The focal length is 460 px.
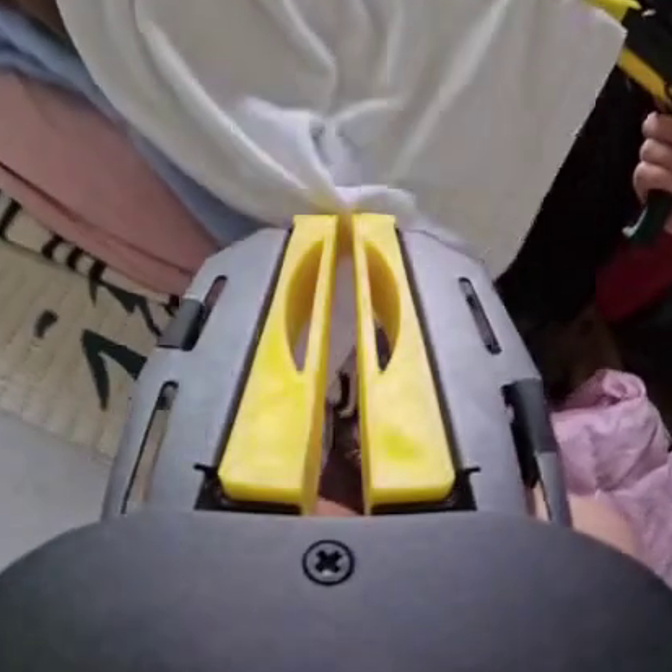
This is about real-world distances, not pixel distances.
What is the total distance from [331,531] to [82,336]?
0.225 m

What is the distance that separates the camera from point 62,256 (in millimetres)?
259

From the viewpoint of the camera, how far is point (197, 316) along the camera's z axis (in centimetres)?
9.1

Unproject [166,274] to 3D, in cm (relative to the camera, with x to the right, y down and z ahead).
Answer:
(-10.9, -3.6, 28.4)

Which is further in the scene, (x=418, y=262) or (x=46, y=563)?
(x=418, y=262)

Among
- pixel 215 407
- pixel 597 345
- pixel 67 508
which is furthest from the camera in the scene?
pixel 597 345

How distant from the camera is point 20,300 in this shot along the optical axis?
0.746 feet

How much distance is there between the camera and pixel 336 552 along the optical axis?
0.058m

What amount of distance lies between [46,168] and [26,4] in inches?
4.39

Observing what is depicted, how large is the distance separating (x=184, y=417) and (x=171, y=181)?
230 mm

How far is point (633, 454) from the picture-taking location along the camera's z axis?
457 millimetres

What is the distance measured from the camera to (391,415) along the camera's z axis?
78 mm

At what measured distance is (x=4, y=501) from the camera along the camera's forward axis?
167mm

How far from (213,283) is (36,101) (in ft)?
0.912

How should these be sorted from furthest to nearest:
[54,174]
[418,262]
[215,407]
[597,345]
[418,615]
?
[597,345]
[54,174]
[418,262]
[215,407]
[418,615]

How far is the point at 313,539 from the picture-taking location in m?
0.058

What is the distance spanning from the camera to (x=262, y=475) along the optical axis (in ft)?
0.230

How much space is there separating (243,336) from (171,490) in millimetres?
32

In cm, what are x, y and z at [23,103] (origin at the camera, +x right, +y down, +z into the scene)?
(-22.3, -14.7, 24.8)

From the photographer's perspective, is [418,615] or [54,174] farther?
[54,174]

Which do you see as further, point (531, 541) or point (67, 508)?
point (67, 508)

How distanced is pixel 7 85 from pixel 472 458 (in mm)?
365

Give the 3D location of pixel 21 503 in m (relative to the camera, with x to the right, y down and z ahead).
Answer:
(-0.133, 0.081, 0.171)
